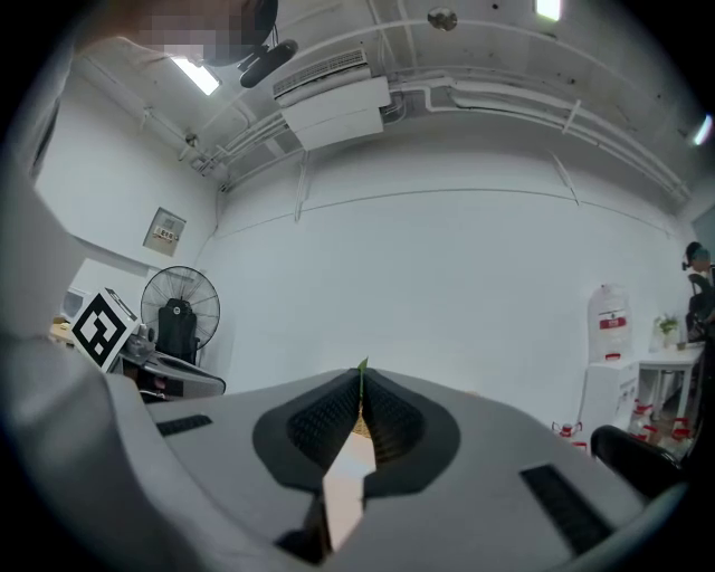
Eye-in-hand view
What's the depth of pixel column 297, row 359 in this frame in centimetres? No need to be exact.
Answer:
Close to 115cm.
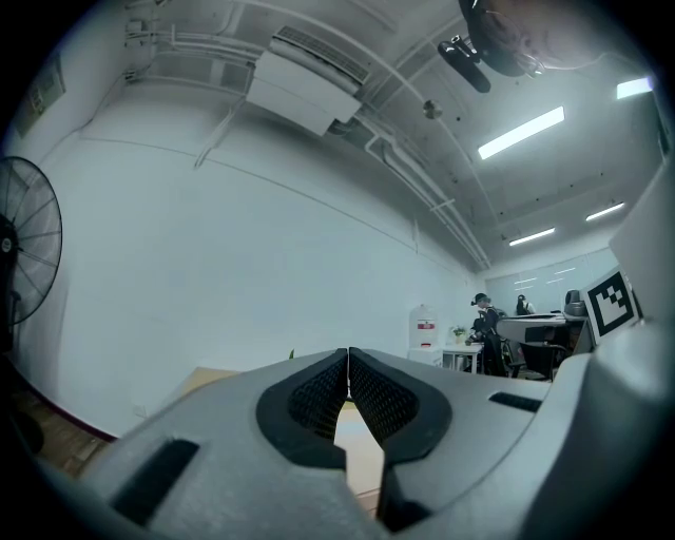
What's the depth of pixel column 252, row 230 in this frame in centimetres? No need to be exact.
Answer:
Close to 101cm.
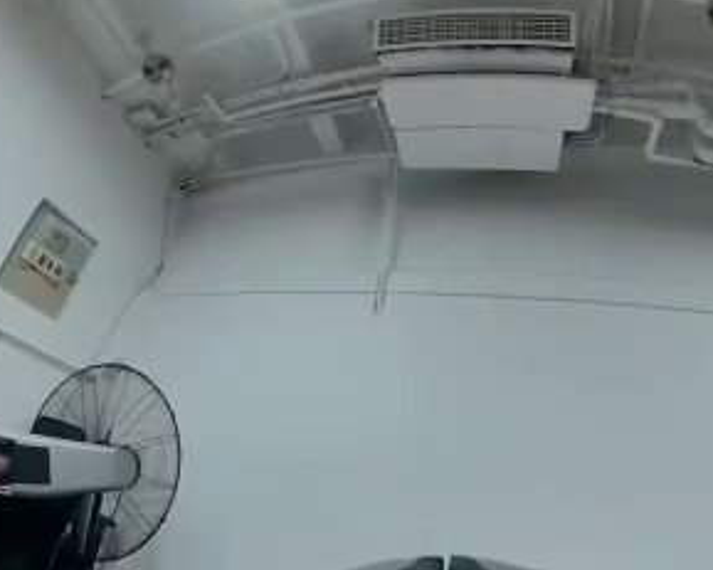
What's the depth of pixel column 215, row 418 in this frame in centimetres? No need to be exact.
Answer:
Close to 186cm.
